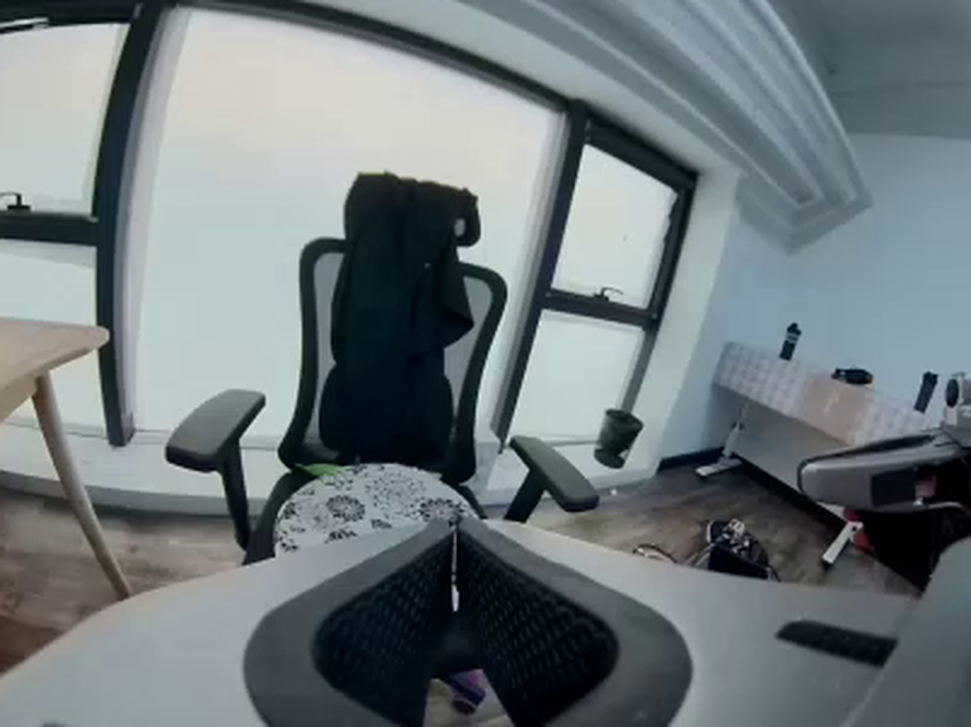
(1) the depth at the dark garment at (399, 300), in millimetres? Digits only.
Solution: 850
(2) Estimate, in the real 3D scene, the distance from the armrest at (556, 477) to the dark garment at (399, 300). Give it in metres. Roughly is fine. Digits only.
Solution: 0.51
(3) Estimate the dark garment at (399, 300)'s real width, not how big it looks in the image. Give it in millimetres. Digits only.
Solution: 321
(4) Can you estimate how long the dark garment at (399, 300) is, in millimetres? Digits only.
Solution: 717
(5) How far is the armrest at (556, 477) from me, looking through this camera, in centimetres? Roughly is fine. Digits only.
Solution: 58
